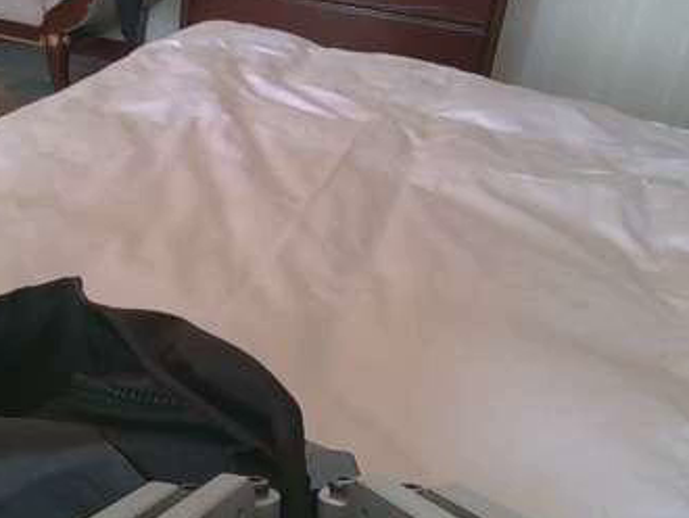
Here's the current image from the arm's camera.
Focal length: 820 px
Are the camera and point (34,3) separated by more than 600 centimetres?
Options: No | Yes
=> No
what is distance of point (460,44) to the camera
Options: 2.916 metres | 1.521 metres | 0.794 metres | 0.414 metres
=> 2.916 metres
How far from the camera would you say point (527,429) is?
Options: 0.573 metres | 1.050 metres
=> 0.573 metres
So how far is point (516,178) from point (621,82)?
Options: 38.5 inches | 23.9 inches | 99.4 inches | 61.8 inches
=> 99.4 inches
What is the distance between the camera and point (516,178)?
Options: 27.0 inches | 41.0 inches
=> 41.0 inches
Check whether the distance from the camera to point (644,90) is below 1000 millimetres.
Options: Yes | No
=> No
